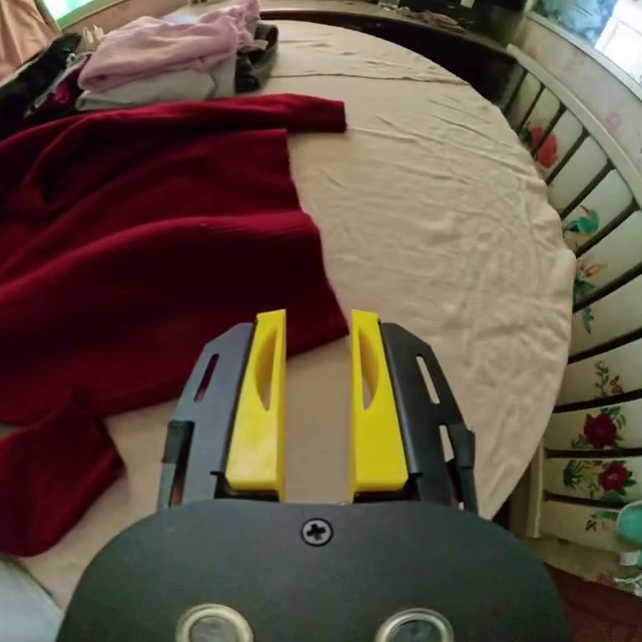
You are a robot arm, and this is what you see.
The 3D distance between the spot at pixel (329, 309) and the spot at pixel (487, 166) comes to thirty centimetres.
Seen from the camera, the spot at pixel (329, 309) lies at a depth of twenty-one centimetres.
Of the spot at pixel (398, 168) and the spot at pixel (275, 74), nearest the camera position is the spot at pixel (398, 168).
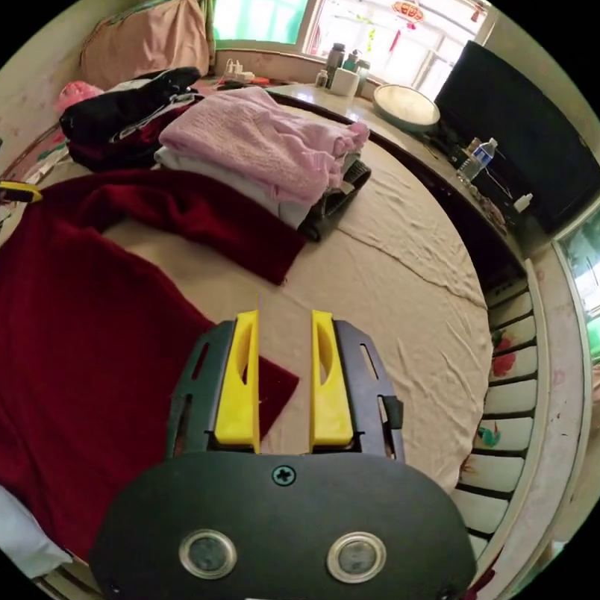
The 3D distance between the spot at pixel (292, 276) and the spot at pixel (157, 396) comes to twenty centimetres.
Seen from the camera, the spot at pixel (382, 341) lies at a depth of twenty-six centimetres.
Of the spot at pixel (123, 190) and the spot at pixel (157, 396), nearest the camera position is the spot at pixel (157, 396).
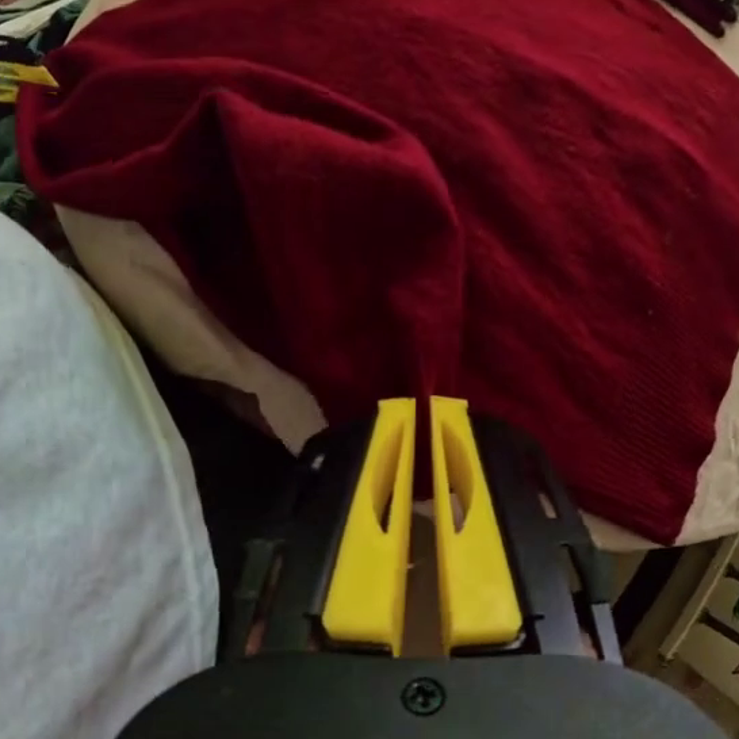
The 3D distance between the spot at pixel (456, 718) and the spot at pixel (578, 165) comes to twenty-four centimetres.
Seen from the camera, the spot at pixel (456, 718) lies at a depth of four centimetres.
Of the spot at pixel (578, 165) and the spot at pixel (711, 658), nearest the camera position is the spot at pixel (578, 165).
